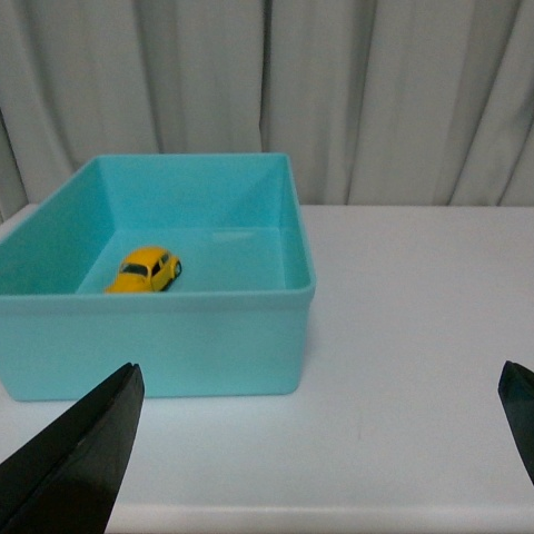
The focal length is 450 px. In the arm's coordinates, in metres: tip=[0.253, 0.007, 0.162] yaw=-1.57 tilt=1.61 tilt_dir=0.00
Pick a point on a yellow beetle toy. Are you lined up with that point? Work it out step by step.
Yellow beetle toy: pixel (144, 268)
Where the gripper would land if lowered vertically: below the picture
Gap right in the picture ≈ -0.134 m
Gap up in the picture ≈ 0.314 m
Picture right, in the arm's axes = (cos(yaw), sin(yaw)) = (cos(-1.57), sin(-1.57)) = (0.001, -1.000)
Picture up, in the arm's axes = (-sin(yaw), cos(yaw)) = (1.000, 0.001)
Move = gap right × picture right + gap up × picture up = -0.134 × (0.001, -1.000) + 0.314 × (1.000, 0.001) = (0.314, 0.134) m
New position = tip + move = (0.253, 0.007) + (0.314, 0.134) = (0.567, 0.141) m
Length of the move = √(0.314² + 0.134²) = 0.341 m
Lined up (within 0.02 m)? 0.341 ≥ 0.02, so no
